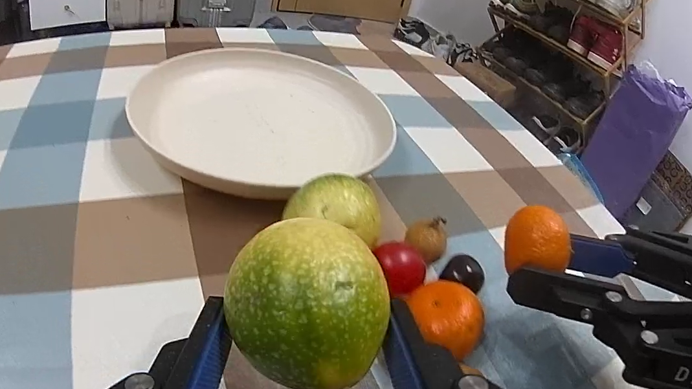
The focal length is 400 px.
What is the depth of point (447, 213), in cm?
26.9
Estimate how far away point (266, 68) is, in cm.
35.4
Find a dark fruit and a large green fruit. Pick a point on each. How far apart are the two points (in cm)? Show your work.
Dark fruit: pixel (463, 268), depth ≈ 19.7 cm
Large green fruit: pixel (308, 294), depth ≈ 9.5 cm
Offset across the image ≈ 8.3 cm
Depth offset = 19.7 − 9.5 = 10.2 cm
Straight-line distance = √(offset across the image² + depth offset²) = √(8.3² + 10.2²) = 13.2 cm
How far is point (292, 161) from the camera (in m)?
0.272
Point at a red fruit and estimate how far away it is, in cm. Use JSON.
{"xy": [401, 262], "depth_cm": 18.8}
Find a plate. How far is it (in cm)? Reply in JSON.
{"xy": [243, 122], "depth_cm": 29.8}
